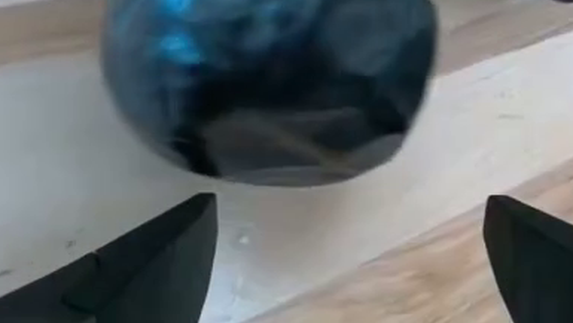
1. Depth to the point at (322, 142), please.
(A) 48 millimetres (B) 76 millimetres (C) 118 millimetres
(B) 76 millimetres
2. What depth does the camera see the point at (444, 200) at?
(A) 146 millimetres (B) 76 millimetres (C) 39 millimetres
(A) 146 millimetres
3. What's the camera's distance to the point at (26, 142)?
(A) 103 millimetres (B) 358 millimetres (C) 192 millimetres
(A) 103 millimetres
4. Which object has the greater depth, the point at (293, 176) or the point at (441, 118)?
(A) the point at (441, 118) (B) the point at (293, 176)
(A) the point at (441, 118)
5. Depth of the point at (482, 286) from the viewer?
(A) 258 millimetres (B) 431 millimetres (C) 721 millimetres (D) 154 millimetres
(D) 154 millimetres
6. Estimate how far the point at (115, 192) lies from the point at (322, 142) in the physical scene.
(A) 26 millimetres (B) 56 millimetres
(B) 56 millimetres
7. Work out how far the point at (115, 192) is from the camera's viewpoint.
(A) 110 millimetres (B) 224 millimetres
(A) 110 millimetres
